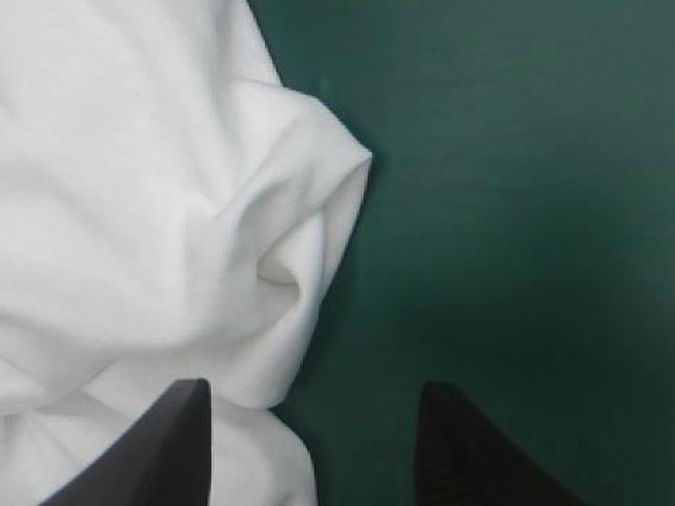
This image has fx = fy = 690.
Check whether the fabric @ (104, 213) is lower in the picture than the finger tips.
No.
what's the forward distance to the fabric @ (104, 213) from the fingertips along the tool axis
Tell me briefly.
The fabric @ (104, 213): 0.066 meters.
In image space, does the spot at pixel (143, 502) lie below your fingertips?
Yes.
